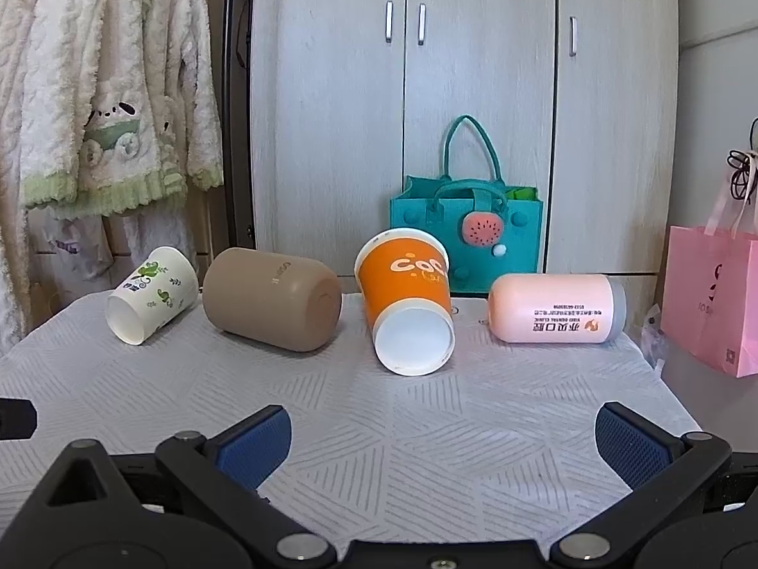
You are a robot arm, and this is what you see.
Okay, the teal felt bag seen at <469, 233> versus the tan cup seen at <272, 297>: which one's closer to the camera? the tan cup
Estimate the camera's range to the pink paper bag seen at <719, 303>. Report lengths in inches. about 32.8in
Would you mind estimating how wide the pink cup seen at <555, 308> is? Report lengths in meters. about 0.059m
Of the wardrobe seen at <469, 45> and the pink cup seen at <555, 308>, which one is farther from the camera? the wardrobe
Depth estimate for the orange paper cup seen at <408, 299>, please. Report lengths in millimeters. about 346mm
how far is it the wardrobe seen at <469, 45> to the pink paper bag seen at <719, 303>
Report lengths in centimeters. about 76.6cm
